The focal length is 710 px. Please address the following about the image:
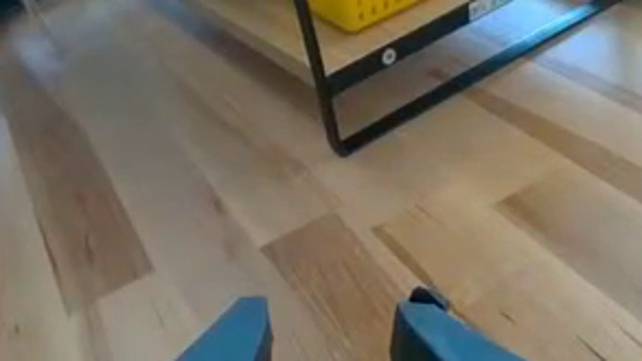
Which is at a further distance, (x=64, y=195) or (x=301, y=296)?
(x=64, y=195)

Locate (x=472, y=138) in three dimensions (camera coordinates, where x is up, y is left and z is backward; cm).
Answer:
(2.0, -7.2, -34.9)

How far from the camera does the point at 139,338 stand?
286 millimetres

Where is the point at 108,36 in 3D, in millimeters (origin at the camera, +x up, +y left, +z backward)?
(113, 168, -551)

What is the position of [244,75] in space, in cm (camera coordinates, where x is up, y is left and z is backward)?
(6.7, 5.0, -45.2)

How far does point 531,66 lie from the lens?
15.21 inches

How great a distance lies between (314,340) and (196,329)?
51 millimetres

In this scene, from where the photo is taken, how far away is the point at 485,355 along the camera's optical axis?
85mm

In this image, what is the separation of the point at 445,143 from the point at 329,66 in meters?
0.068

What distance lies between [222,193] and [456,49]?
0.160 metres

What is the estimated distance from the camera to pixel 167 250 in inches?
12.88

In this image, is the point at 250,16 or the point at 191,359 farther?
the point at 250,16

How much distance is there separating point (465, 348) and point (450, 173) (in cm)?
25.0

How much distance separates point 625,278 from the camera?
0.861 ft

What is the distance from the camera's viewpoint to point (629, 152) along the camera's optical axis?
0.318 m

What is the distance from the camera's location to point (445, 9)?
13.95 inches

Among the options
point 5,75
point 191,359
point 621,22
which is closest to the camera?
point 191,359

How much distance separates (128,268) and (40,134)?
0.166 metres

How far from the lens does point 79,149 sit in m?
0.419

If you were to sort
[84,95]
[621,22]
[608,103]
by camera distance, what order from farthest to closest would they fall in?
[84,95]
[621,22]
[608,103]

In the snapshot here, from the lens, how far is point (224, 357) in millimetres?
80

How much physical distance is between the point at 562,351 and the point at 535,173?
0.097 meters

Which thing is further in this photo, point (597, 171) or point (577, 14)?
point (577, 14)
